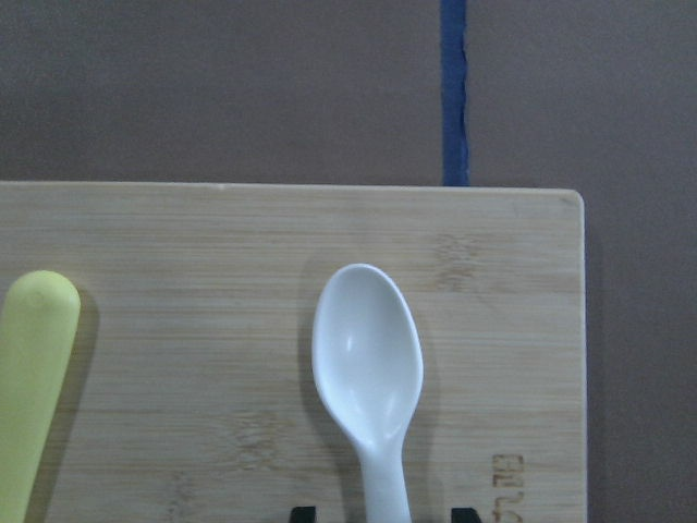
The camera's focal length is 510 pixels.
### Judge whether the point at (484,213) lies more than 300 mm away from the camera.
nope

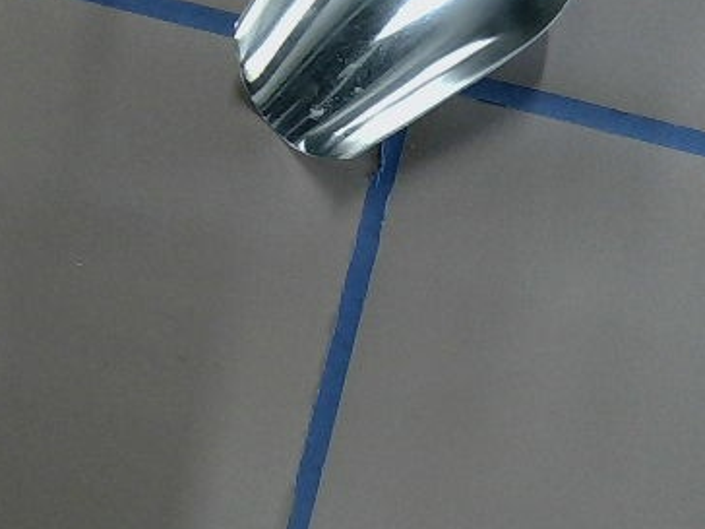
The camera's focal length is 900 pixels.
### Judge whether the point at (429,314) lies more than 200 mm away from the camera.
yep

